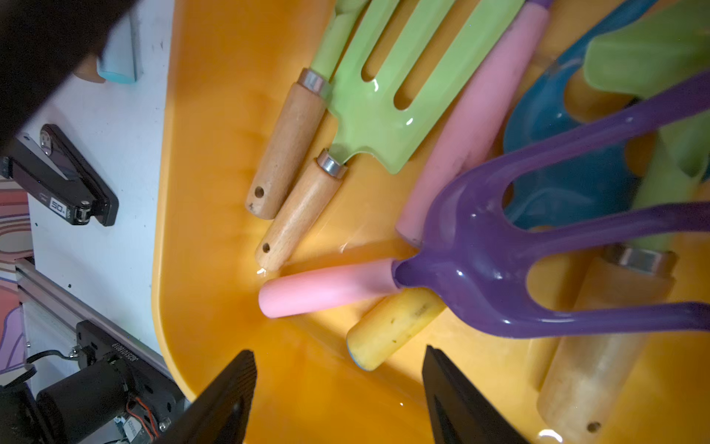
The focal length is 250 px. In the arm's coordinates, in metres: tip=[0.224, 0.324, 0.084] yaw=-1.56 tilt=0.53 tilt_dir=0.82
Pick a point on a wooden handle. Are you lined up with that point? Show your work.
Wooden handle: at (304, 107)
Where the gripper would land: (382, 305)
Error right in the image ~ -0.047 m
Error up in the image ~ 0.107 m
Image right, in the arm's axes = (cos(yaw), sin(yaw)) = (cos(-1.56), sin(-1.56)) = (0.011, -1.000)
Image up, in the arm's axes = (-sin(yaw), cos(yaw)) = (1.000, 0.011)
Move = error right * image right + error up * image up = -0.047 * (0.011, -1.000) + 0.107 * (1.000, 0.011) = (0.106, 0.048) m
Goal = tip + move = (0.224, 0.324) + (0.106, 0.048) = (0.330, 0.372) m
Length of the move = sqrt(0.106**2 + 0.048**2) = 0.116 m
Lined up (within 0.02 m)? 0.116 >= 0.02, so no
